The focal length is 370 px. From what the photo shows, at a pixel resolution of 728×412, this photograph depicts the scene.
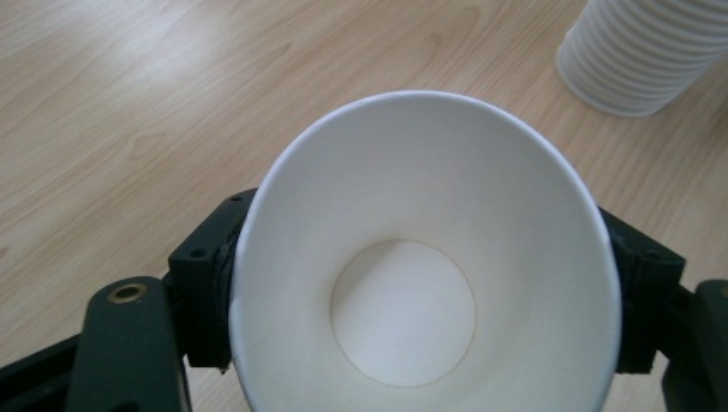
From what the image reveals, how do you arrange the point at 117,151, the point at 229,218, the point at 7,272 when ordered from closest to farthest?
the point at 229,218, the point at 7,272, the point at 117,151

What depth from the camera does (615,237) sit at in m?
0.07

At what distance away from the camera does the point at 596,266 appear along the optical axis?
0.07 meters

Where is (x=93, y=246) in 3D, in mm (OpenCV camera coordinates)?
(-121, 18, 166)

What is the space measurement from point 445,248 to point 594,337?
6.2 cm

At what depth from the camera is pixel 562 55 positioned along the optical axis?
23.0cm

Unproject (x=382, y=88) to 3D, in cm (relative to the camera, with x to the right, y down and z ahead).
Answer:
(1.0, -6.9, 21.7)

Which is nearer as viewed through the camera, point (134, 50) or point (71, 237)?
point (71, 237)

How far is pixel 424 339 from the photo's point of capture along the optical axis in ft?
0.39

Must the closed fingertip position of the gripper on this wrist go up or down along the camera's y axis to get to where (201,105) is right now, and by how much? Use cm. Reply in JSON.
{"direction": "up", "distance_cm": 6.3}

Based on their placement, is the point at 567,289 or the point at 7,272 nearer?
the point at 567,289

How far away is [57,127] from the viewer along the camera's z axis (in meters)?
0.19

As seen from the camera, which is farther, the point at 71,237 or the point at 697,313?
the point at 71,237

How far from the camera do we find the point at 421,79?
22.3 cm

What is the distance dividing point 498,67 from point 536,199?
0.578ft

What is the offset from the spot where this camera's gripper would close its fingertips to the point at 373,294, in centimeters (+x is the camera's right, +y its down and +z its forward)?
(-0.6, 2.3, 1.7)

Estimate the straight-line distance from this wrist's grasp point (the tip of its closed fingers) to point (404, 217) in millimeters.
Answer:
10

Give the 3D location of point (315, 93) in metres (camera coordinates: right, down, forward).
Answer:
(-0.028, -0.064, 0.212)

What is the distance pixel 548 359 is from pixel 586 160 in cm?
16.3

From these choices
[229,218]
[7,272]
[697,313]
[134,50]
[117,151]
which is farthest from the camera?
[134,50]

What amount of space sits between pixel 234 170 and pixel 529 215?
14.6 centimetres

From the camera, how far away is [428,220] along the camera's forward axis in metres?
0.12

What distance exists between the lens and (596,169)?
203mm

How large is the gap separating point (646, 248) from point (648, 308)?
11mm

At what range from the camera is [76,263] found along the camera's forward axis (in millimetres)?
162

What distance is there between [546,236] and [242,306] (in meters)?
0.07

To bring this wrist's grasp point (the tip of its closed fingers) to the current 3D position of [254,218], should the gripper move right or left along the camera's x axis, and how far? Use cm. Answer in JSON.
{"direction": "left", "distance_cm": 3.1}
